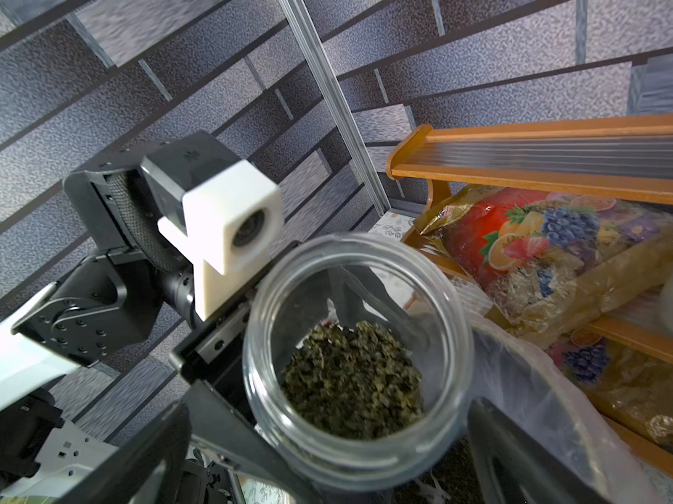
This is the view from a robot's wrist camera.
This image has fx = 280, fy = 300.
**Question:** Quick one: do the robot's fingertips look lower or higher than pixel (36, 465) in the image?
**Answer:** higher

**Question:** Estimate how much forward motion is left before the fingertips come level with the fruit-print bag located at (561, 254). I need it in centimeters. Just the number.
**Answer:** 22.1

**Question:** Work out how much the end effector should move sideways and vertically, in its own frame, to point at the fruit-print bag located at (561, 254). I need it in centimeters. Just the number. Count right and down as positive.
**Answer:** 26.1, 5.3

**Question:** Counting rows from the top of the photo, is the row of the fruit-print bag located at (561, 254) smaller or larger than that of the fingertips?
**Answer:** smaller

